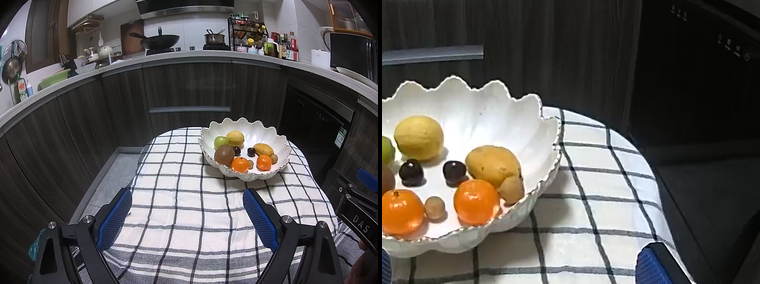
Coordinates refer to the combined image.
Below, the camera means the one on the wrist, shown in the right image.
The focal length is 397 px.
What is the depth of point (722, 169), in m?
0.63
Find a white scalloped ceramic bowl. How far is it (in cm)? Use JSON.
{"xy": [482, 98], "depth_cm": 52.2}
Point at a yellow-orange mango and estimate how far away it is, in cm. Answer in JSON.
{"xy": [493, 166], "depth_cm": 41.6}
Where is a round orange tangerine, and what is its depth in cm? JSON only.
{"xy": [398, 212], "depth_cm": 36.3}
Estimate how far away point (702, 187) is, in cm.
70.5
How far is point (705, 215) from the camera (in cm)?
69.6
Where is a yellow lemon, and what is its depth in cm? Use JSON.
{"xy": [418, 138], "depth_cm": 45.1}
